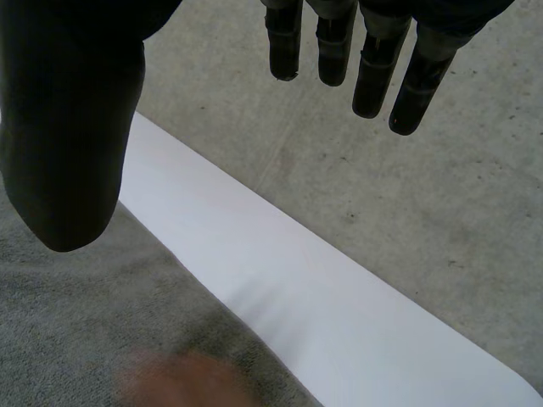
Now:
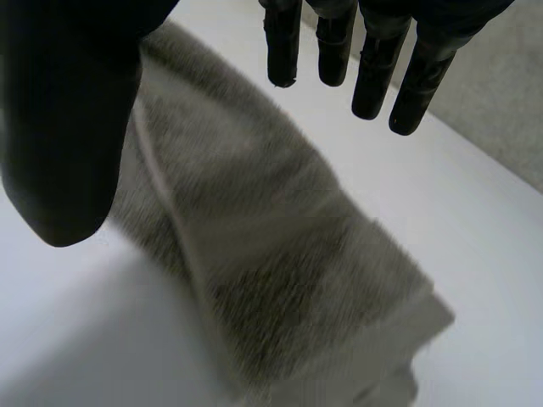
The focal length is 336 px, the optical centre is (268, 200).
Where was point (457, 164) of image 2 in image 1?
[379, 318]
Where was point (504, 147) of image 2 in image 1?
[419, 289]
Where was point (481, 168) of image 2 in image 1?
[401, 317]
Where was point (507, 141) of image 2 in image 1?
[420, 284]
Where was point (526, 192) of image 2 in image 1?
[444, 337]
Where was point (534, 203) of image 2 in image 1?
[452, 350]
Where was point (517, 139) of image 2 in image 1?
[428, 283]
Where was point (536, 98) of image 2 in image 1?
[435, 248]
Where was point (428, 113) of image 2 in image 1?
[350, 258]
